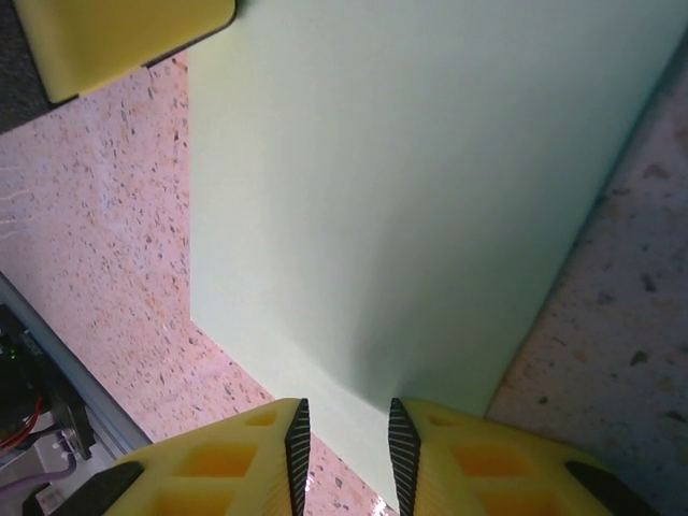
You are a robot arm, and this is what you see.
Give the depth of the paper at pixel 430,183 relative to the camera. [centimeters] Just the number.
7.0

Give me the range from the camera to the spot at pixel 539,298. [centimeters] Just the number.
6.4

Could you check if the spot at pixel 87,442 is closer to the camera than 70 centimetres? Reply YES or NO.
YES.

Please report the distance between the lens and the spot at pixel 576,302. [centimeters] Just the number.
6.1

What's nearer the camera in this picture, the spot at pixel 37,87 or the spot at pixel 95,167?
spot at pixel 37,87

Estimate depth: the spot at pixel 105,96. [centimeters] Just the number.
13.7

Can you tell if the spot at pixel 109,450 is more than 20 centimetres away from the camera? Reply YES or NO.
YES.

